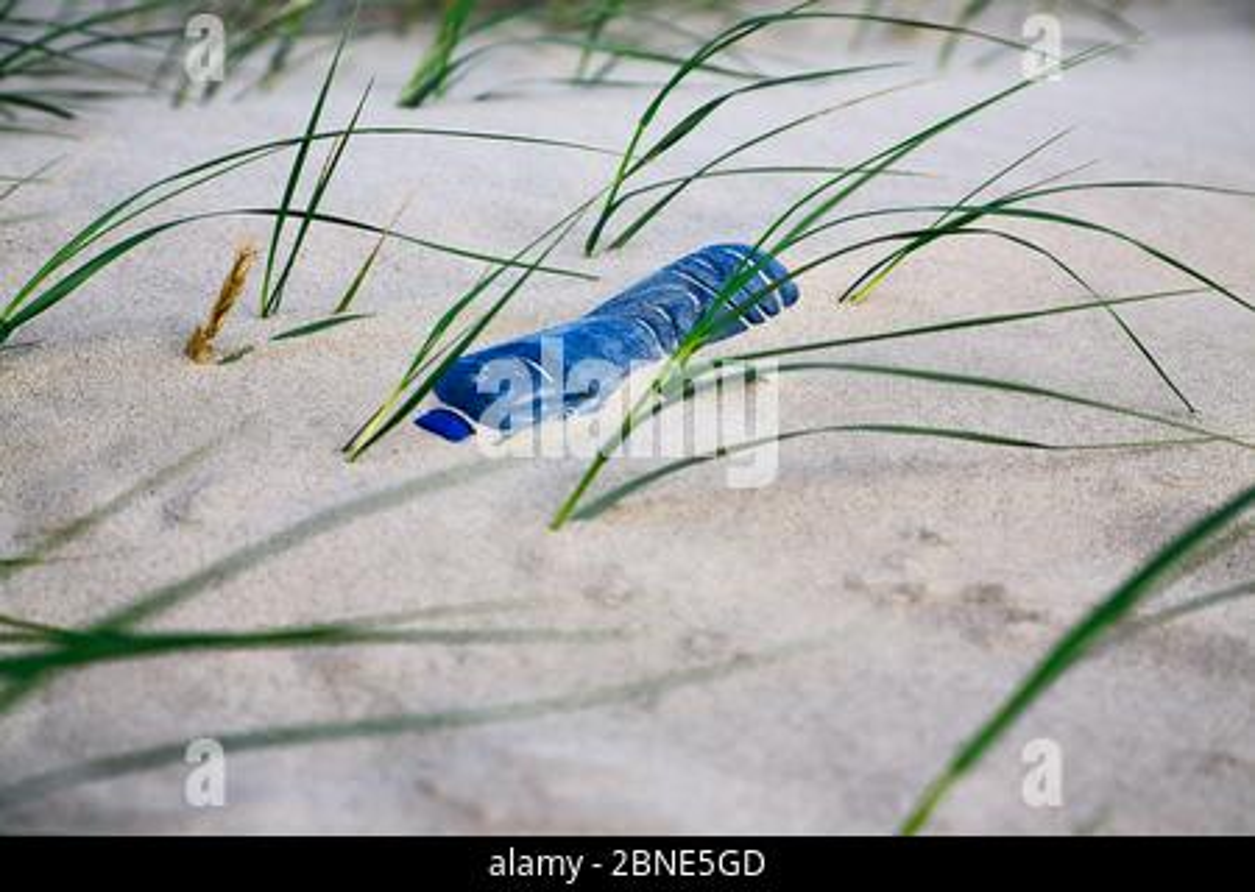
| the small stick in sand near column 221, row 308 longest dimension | 0.07 meters. |
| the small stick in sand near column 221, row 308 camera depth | 1.20 meters. |
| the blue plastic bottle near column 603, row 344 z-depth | 1.23 meters. |
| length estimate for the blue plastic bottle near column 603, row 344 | 0.21 meters. |
